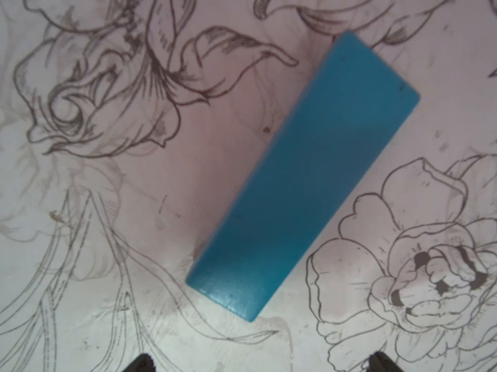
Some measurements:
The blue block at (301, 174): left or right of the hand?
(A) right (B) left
(A)
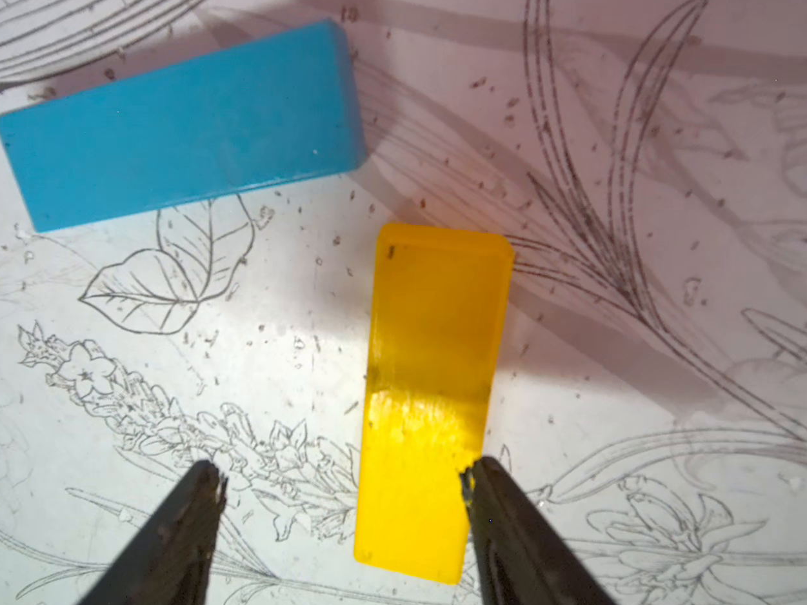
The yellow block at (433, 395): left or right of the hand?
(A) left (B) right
(B)
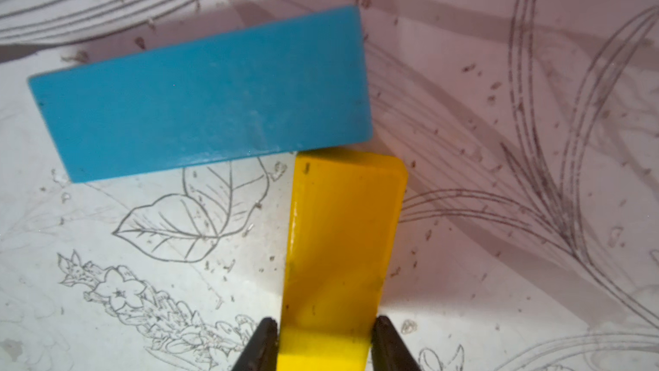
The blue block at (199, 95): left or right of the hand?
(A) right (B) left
(B)
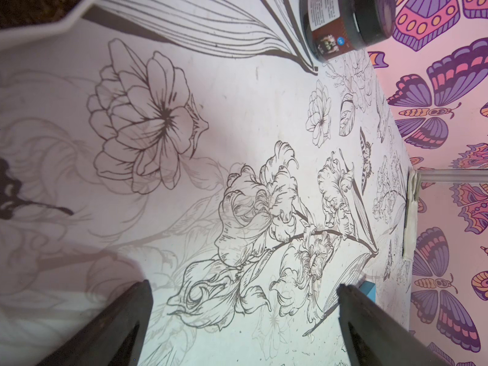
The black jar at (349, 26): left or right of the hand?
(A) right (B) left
(A)
